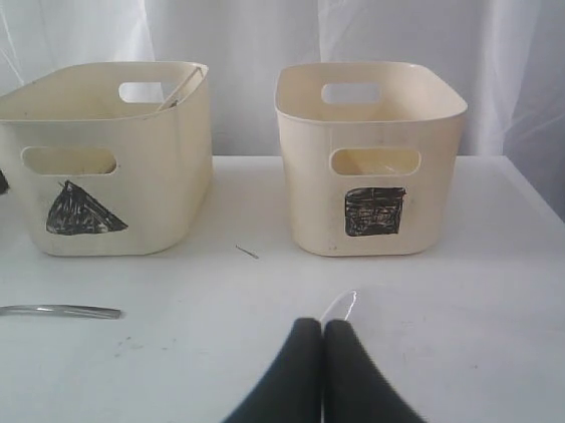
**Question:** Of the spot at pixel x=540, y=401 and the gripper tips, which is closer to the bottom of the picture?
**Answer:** The spot at pixel x=540, y=401

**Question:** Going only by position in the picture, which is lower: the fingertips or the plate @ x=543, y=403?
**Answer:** The plate @ x=543, y=403

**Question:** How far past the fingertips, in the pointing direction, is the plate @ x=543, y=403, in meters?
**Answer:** 0.162 meters

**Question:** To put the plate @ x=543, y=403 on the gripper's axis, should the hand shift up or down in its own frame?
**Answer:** Down

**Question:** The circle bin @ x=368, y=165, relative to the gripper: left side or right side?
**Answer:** Right

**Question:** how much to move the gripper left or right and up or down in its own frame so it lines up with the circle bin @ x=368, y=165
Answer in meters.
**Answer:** Right: 0.053 meters and down: 0.047 meters

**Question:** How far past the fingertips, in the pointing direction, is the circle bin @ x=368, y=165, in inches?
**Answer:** 14.7 inches

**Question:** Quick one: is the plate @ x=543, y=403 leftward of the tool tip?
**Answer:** Nope

